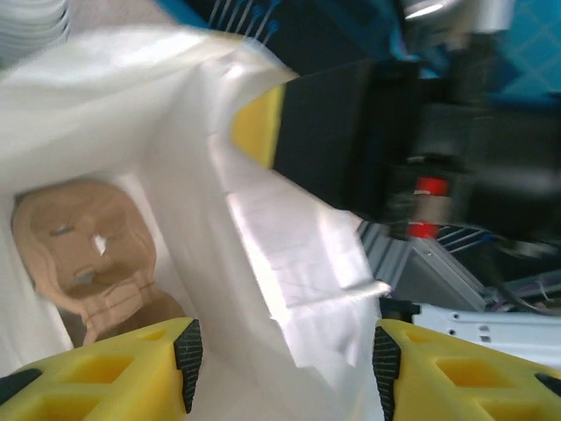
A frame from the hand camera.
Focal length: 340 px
The range from the camera to the point at [288, 192] is sixteen centimetres.
From where the picture was taken, the point at [481, 196] is about twelve centimetres away.
Looking through the camera, the point at [125, 46] is about fifteen centimetres away.
The camera is separated from the point at [516, 88] by forty-two centimetres.
